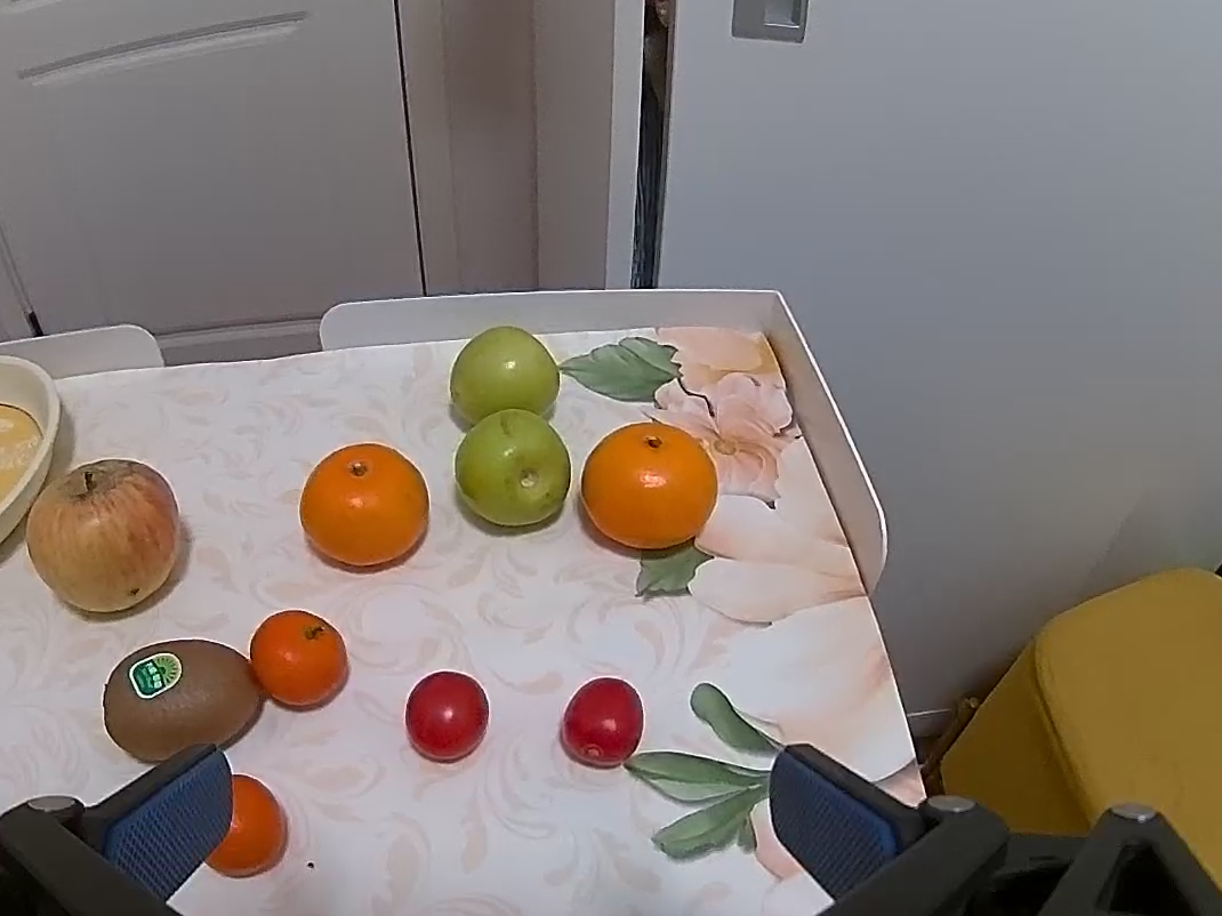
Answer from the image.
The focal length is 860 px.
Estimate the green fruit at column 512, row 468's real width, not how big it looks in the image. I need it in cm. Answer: 5.3
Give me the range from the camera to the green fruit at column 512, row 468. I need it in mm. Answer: 377
